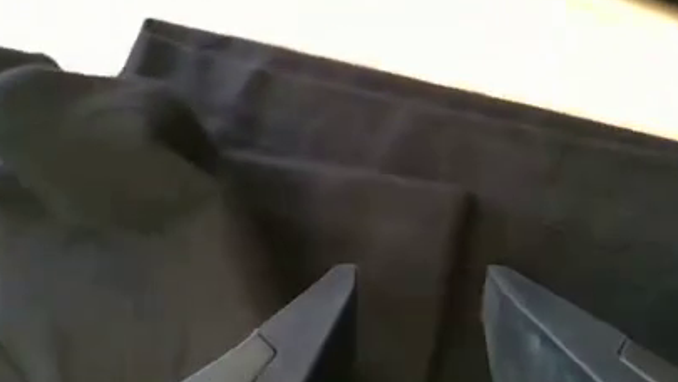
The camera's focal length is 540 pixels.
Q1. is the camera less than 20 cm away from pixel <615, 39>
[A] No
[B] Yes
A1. [B] Yes

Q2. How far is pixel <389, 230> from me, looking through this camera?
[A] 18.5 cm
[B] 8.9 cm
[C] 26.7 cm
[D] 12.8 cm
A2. [D] 12.8 cm

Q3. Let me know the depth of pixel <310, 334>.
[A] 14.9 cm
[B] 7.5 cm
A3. [B] 7.5 cm

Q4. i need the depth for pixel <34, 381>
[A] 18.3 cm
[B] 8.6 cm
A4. [A] 18.3 cm

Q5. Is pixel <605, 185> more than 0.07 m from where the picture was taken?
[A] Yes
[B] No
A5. [A] Yes

